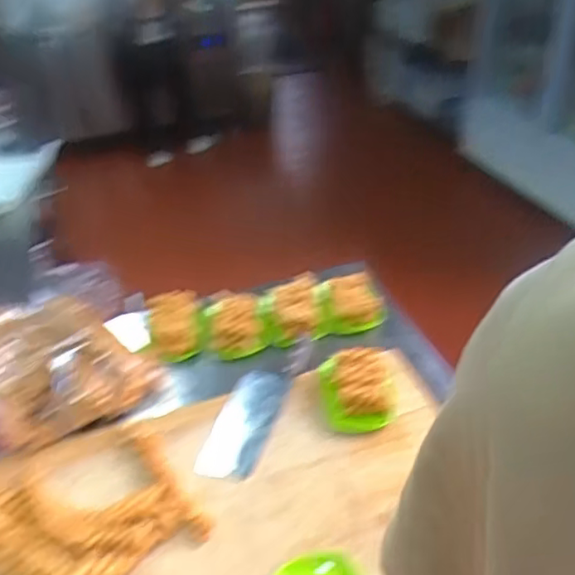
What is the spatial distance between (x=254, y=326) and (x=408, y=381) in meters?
0.31

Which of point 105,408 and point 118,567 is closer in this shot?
point 118,567

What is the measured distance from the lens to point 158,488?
0.87 meters

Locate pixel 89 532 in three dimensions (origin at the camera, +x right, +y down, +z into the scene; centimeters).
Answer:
(-27.3, 33.7, 84.0)

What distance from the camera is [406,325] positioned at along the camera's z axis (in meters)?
1.20

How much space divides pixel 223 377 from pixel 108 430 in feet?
0.72

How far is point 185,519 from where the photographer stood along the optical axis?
2.758 feet

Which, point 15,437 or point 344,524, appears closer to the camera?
point 344,524

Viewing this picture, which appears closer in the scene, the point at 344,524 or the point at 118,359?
the point at 344,524

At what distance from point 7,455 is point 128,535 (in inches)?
11.43

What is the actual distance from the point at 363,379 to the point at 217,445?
0.26 metres

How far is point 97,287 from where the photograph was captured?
7.137 feet

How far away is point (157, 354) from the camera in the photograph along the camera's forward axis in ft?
3.81

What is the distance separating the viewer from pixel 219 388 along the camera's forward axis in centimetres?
110.3

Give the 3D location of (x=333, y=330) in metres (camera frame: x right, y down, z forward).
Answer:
(0.091, 0.085, 1.208)

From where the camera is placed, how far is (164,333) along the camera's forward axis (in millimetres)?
1168

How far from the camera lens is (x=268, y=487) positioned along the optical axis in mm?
898

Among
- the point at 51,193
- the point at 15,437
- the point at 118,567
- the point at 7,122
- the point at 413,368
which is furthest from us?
the point at 51,193

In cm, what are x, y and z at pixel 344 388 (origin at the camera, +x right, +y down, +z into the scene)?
(9.3, 16.6, 99.9)

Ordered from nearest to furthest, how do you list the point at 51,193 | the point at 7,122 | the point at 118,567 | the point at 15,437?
the point at 118,567
the point at 15,437
the point at 7,122
the point at 51,193

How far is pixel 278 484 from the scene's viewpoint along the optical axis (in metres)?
0.90

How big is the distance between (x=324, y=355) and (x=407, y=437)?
23.7 centimetres

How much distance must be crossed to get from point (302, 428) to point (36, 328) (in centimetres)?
48.5
